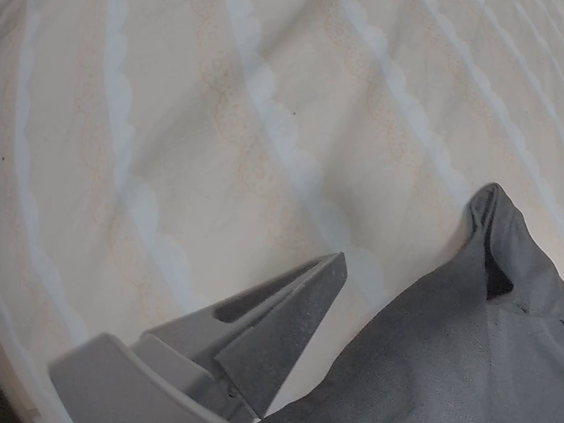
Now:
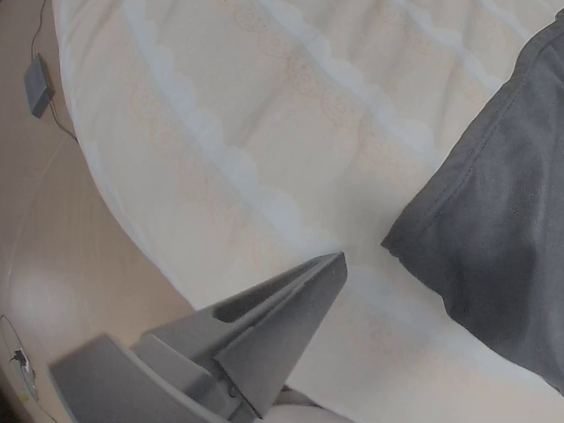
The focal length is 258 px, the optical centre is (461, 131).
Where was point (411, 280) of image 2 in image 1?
out of view
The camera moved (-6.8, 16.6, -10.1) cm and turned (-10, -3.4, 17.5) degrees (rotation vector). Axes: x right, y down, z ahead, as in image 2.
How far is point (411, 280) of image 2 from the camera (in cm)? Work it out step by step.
In image 1: out of view, so can't triangulate
Depth ≈ 11.9 cm
